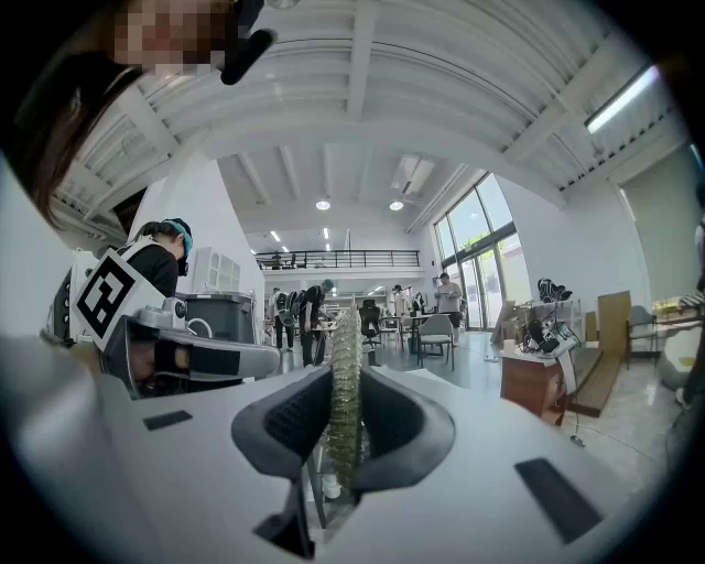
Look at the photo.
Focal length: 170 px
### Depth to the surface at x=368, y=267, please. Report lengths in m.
6.81 m

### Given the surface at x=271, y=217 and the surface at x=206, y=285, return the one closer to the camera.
the surface at x=206, y=285

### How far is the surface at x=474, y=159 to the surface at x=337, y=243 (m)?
6.60 m

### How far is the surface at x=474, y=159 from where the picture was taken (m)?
1.26 m

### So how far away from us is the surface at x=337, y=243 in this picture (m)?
7.57 m

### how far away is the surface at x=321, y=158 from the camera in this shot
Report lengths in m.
4.77 m

